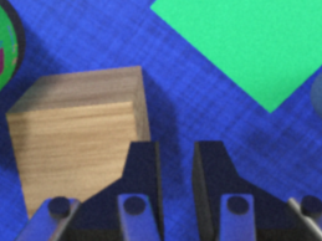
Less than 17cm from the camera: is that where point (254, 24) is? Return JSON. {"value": false}
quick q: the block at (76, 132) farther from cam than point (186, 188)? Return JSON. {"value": false}
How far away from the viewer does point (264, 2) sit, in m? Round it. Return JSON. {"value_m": 0.23}
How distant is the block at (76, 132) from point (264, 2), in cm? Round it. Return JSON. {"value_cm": 12}
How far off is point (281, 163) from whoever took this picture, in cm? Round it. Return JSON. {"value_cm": 27}
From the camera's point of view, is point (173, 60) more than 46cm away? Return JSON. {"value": false}
